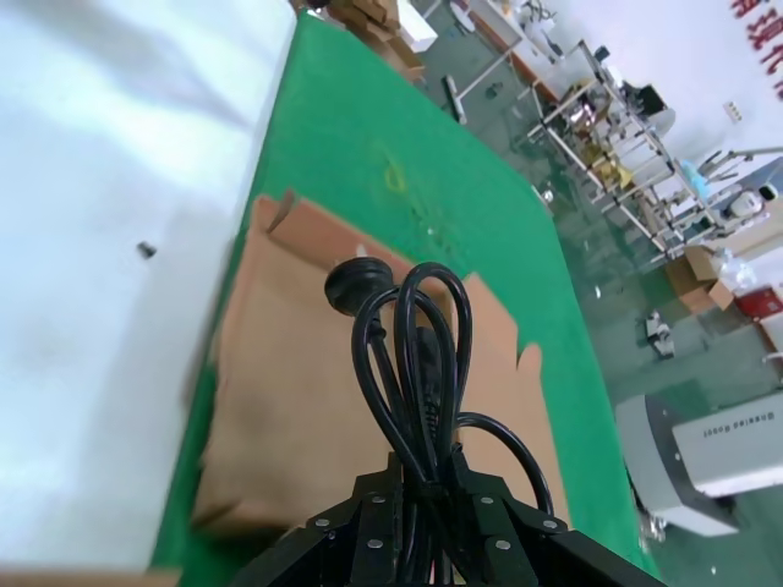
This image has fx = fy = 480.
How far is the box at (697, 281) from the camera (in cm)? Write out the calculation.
True span ≈ 63.3 cm
Edge pixels: (684, 254), (711, 308)
Span in pixels = √((711 − 684)² + (308 − 254)²) = 60 px
Depth = focal length × true span ÷ span in pixels = 480 × 63.3 ÷ 60 = 506.4 cm
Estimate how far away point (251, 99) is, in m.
0.515
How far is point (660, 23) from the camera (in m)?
4.638
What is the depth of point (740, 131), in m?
5.329
